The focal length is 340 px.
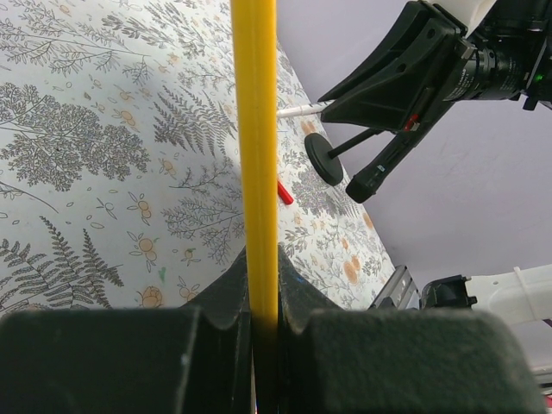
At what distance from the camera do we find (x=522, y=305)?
41.9 centimetres

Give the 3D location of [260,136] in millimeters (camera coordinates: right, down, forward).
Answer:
(-2, -13, 61)

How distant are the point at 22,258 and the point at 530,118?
801 millimetres

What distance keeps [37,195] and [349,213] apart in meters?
0.548

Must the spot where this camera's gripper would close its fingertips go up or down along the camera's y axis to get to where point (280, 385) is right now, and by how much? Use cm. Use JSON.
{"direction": "down", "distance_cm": 2.9}

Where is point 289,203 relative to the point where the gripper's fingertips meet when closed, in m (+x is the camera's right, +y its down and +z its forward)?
(0.030, -0.027, 0.341)

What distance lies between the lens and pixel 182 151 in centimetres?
36.2

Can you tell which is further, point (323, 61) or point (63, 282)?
point (323, 61)

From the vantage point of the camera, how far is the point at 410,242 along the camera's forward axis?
2.538ft

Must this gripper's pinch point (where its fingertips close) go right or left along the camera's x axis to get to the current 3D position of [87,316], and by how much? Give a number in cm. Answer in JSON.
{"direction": "left", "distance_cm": 1.7}

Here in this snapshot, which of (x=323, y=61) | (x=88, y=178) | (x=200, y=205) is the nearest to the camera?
(x=88, y=178)

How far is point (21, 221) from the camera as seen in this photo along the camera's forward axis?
211mm

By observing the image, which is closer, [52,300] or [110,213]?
[52,300]

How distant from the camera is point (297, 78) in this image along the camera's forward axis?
856 millimetres

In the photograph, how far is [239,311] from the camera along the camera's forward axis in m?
0.080

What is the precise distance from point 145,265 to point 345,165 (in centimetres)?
63.8

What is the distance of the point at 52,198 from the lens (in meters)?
0.232

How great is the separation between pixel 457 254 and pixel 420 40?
58.3 centimetres

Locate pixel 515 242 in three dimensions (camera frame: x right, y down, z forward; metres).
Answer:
(0.496, 0.066, 0.673)

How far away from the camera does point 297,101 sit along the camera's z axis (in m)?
0.730

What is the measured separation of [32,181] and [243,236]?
0.208 meters

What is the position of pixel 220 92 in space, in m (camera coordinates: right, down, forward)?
(-0.070, -0.168, 0.483)

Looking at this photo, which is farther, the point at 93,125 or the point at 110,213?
the point at 93,125

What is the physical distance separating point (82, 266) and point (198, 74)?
1.051ft

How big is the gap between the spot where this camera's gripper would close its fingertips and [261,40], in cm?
10.6

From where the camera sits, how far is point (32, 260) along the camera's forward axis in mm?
206

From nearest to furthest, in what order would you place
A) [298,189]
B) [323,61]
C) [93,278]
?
[93,278] → [298,189] → [323,61]
